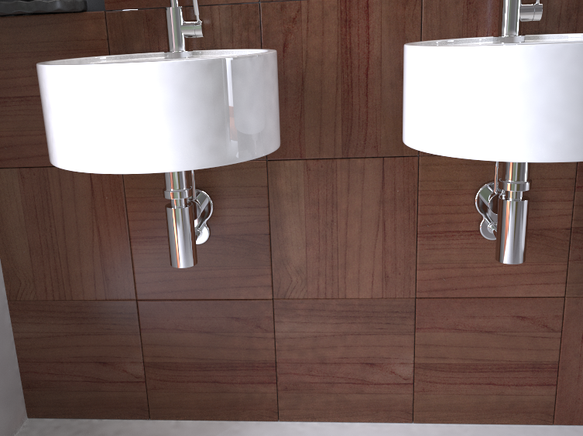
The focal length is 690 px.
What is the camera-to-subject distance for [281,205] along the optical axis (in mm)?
1483

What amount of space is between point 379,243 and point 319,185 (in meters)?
0.18

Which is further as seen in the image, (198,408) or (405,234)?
(198,408)

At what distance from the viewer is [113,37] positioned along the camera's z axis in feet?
4.61

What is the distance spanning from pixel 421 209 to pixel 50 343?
0.92 metres

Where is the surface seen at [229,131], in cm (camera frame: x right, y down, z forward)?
(-10, -14, 108)

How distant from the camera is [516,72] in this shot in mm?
993

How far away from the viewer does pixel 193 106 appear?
3.41 ft

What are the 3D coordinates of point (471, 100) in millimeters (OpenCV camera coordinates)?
(266, -173, 1038)

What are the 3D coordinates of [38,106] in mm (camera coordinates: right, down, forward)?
(-541, -239, 1451)

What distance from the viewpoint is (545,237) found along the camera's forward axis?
4.83ft

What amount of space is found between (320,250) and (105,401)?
25.7 inches

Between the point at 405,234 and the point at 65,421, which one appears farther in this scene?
the point at 65,421

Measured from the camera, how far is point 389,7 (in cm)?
136

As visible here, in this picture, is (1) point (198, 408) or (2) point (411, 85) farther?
(1) point (198, 408)

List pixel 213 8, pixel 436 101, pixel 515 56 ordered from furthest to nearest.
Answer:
1. pixel 213 8
2. pixel 436 101
3. pixel 515 56

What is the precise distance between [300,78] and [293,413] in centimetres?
78

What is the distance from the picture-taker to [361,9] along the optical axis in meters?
1.37

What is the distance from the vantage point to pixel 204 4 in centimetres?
138

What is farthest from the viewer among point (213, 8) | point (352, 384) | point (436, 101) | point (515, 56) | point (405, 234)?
point (352, 384)

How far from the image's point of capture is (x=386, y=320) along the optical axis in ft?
5.06

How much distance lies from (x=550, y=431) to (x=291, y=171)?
32.8 inches

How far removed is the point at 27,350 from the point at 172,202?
2.01 ft
